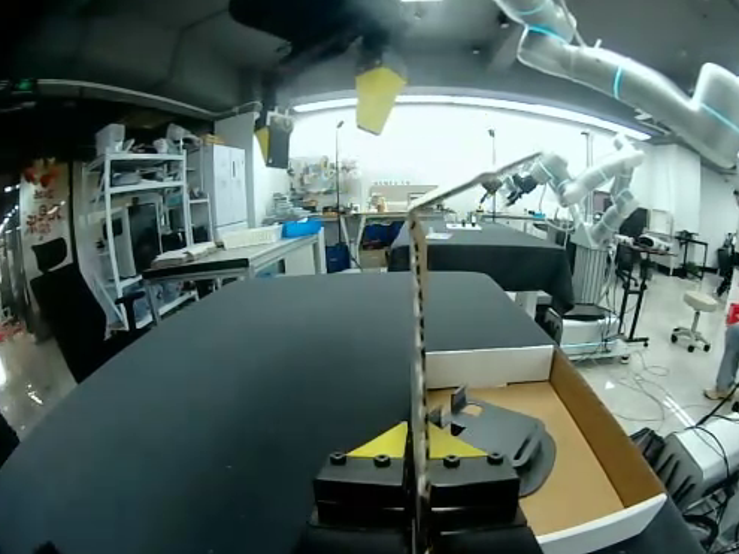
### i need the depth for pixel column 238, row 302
That's 0.64m.

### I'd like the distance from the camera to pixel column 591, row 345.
Maybe 1.43m.

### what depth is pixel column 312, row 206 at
Its depth is about 4.84m.

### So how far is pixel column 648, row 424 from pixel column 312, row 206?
Best guess: 4.84m.

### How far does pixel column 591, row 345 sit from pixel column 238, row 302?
Somewhere around 1.75m.

